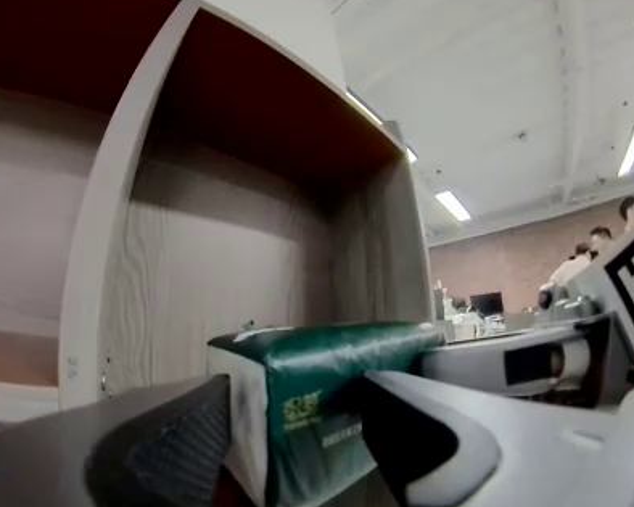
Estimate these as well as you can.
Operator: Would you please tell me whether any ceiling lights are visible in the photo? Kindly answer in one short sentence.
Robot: Yes, there are lit ceiling lights in view.
Operator: What's the camera's distance to pixel (311, 256)?
Robot: 31.0 cm or so.
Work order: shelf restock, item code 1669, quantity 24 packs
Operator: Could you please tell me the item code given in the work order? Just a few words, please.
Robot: Item code 1669
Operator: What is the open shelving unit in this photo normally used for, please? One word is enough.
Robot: Storage
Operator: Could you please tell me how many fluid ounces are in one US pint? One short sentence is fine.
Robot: There are 16 US fluid ounces in one US pint.
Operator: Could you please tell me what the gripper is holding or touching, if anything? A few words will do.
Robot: A green and white pack
